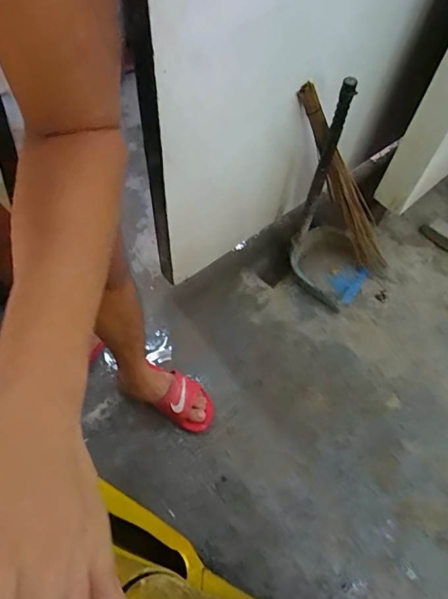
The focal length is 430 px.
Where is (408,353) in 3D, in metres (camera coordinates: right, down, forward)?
(0.504, 0.149, 1.170)

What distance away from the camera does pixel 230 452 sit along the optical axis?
103.3cm

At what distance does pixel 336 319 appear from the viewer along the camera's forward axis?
1.22m

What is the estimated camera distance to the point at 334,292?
125.0cm

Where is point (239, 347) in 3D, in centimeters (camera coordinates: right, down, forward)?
(4.3, 13.5, 118.8)

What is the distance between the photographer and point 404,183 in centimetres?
125.9

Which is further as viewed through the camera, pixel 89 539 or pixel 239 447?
pixel 239 447

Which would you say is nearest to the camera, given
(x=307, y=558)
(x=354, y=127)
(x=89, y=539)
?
(x=89, y=539)

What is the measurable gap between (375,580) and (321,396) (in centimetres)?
40.5

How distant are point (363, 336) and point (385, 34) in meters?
0.73

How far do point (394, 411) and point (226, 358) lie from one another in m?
0.45

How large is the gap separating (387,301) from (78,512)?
3.872 ft

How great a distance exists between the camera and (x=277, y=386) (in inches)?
44.87

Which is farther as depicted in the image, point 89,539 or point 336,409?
point 336,409

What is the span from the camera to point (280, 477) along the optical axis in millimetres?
1003

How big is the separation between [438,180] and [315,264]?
0.63 meters

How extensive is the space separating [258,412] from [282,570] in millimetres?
347

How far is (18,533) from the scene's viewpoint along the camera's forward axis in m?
0.18

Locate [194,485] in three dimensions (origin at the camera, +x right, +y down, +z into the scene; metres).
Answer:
(-0.068, 0.430, 0.986)

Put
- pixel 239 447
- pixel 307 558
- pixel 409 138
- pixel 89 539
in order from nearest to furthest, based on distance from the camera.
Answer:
1. pixel 89 539
2. pixel 307 558
3. pixel 239 447
4. pixel 409 138

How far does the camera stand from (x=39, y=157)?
31.8 centimetres

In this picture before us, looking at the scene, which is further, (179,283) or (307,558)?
(179,283)

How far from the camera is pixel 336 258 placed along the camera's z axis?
1.29 m
